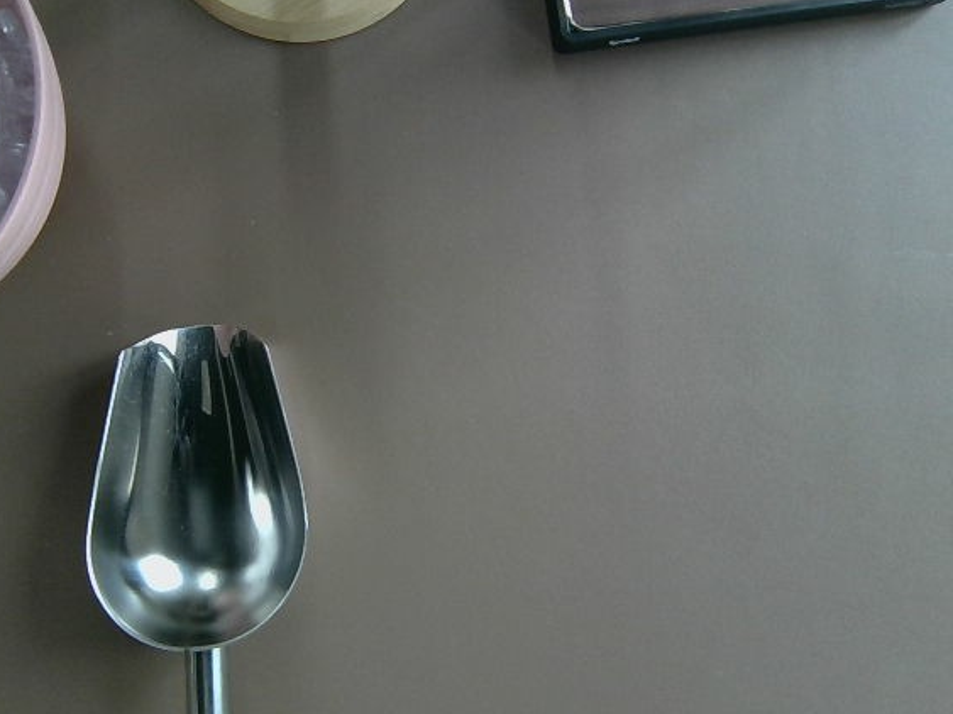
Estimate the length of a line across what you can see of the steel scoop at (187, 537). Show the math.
Physical size ≈ 9.8 cm
Edge pixels: (88, 524), (303, 553)
Size in pixels = √((303 - 88)² + (553 - 524)²) = 217 px
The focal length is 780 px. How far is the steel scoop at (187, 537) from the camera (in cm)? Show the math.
Distance from the camera = focal length · physical size / size in pixels = 780 · 9.8 / 217 = 35.2 cm
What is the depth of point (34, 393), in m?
0.388
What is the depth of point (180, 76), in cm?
39.6
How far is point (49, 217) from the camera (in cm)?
39.0
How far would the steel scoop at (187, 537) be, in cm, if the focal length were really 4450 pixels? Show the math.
Distance from the camera = focal length · physical size / size in pixels = 4450 · 9.8 / 217 = 201.0 cm
